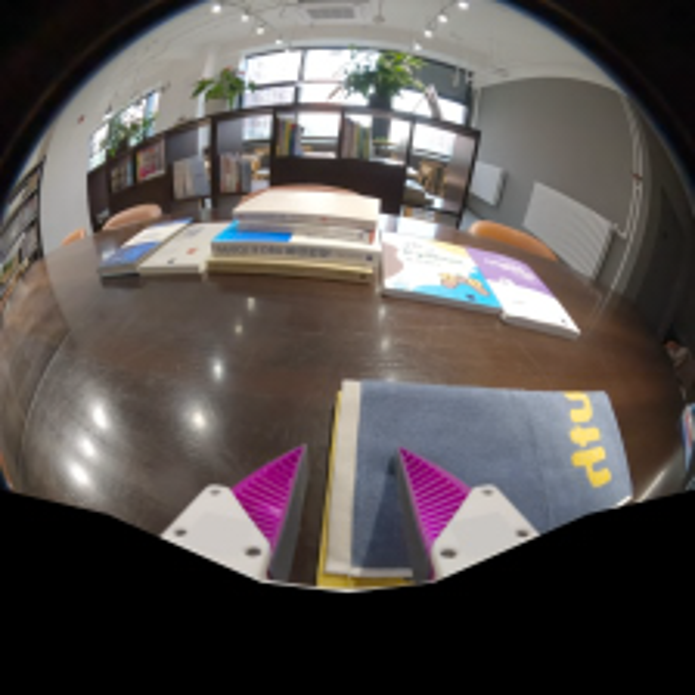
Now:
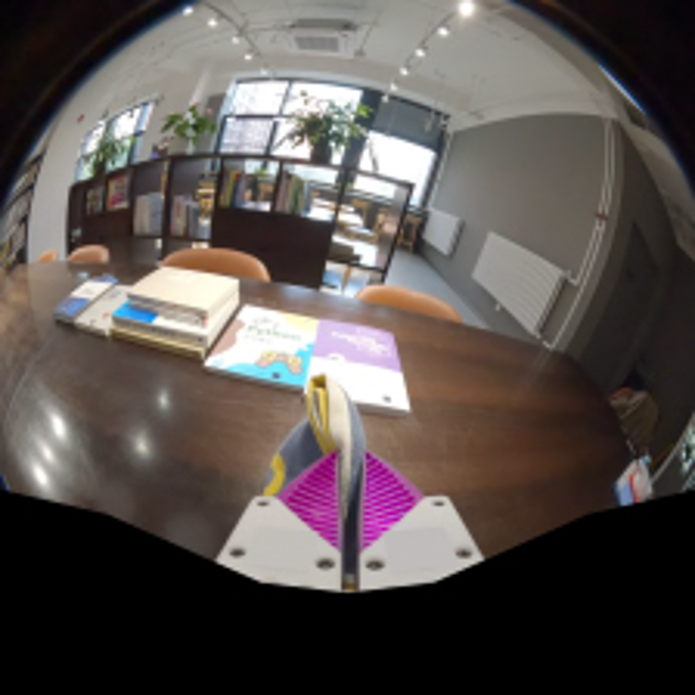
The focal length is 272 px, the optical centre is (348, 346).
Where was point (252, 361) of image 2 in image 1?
[437, 282]
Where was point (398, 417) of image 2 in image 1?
[573, 339]
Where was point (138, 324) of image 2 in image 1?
[262, 246]
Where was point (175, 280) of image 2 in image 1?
[298, 198]
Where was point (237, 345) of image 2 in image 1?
[406, 267]
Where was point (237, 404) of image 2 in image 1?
[447, 330]
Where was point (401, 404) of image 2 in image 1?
[573, 327]
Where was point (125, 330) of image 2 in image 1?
[237, 258]
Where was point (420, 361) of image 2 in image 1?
[557, 292]
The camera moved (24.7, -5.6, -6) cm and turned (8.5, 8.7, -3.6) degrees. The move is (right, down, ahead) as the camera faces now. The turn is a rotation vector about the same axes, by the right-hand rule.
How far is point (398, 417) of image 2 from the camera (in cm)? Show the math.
Match in image 1: (573, 339)
Lens distortion: too large to triangulate
Depth by eye: about 46.2 cm
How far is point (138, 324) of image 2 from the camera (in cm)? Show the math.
Match in image 1: (262, 246)
Lens distortion: too large to triangulate
Depth by eye: about 41.7 cm
